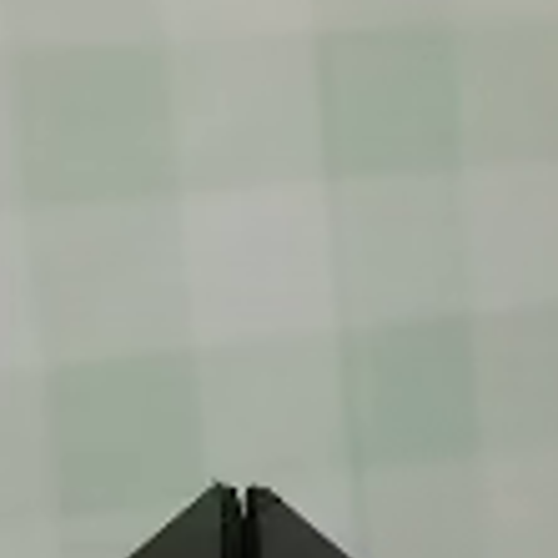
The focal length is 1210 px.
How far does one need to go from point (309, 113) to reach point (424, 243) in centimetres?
4.7

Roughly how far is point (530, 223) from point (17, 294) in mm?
140

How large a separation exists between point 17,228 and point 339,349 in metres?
0.09

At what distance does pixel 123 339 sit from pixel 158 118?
0.06 m

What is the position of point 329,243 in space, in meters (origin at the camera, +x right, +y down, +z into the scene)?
(0.013, -0.009, 0.319)

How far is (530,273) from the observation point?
0.34m

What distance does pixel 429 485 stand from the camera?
0.33 meters

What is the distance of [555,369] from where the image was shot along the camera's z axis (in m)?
0.34

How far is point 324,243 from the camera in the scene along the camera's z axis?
319mm

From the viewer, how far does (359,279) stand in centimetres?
32.2

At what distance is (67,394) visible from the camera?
303 mm

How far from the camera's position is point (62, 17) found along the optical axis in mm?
298

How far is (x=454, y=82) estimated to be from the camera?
0.33 metres

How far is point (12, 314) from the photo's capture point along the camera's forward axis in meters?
0.30

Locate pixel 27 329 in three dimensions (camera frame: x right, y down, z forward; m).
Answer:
(-0.063, 0.013, 0.300)

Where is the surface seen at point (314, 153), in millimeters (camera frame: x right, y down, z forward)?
(9, -33, 317)

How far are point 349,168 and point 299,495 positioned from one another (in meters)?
0.09

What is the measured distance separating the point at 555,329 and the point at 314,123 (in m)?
0.09
